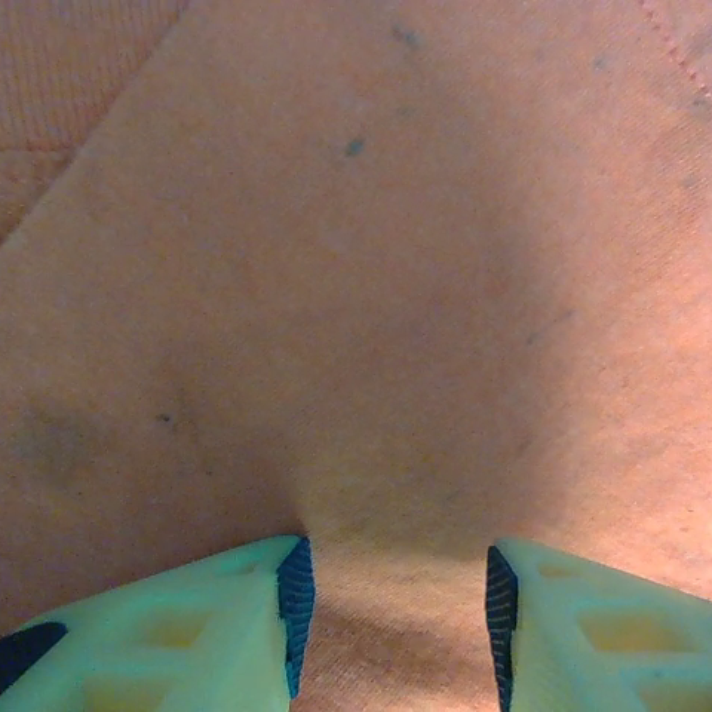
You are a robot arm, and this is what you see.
<question>How far would my fingertips travel in a straight line to get to the cloth at 402,282 (centimeters)? No need to be exact.</question>
<answer>5 centimeters</answer>
